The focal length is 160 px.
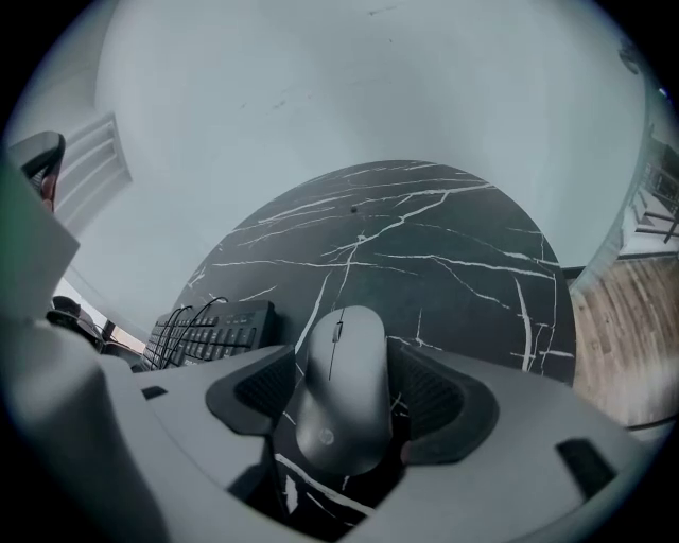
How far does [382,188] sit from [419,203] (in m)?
0.10

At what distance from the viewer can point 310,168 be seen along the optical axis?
52.4 cm

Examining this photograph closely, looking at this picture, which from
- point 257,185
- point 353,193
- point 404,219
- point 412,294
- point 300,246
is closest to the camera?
point 412,294

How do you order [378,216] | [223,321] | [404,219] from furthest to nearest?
[378,216]
[404,219]
[223,321]

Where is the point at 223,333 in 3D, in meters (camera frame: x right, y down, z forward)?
(-0.128, 0.070, 0.144)

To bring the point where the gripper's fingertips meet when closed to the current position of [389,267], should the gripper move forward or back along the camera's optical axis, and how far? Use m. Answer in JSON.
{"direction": "forward", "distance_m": 0.052}

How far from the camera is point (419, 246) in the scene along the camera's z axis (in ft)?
0.53

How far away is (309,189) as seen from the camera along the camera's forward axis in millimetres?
470

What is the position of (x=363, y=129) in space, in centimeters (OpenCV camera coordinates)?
(6.4, -42.0, 39.0)

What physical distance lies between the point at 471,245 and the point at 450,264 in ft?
0.12

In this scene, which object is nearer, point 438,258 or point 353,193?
point 438,258

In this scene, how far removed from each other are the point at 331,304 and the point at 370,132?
51.4cm

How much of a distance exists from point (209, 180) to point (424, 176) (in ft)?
3.17

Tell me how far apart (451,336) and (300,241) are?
0.796 feet

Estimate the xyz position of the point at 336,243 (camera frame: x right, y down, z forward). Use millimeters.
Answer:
(-7, -36, 220)

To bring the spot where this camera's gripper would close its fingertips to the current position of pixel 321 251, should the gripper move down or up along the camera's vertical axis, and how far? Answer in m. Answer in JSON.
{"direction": "up", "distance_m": 0.077}

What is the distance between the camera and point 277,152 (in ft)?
1.62

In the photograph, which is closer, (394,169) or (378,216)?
(378,216)

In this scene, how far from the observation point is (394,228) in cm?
19.6

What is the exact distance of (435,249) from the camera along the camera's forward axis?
0.15m

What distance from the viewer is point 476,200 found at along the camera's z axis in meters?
0.17

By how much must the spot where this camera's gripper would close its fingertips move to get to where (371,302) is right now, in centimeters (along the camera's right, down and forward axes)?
(3.4, -2.3, 3.4)

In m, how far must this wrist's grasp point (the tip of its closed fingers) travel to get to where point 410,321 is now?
0.06

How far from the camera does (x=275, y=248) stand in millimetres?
284

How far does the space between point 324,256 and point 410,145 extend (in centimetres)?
45.9

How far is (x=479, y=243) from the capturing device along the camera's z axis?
0.13 metres

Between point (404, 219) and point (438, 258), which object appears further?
point (404, 219)
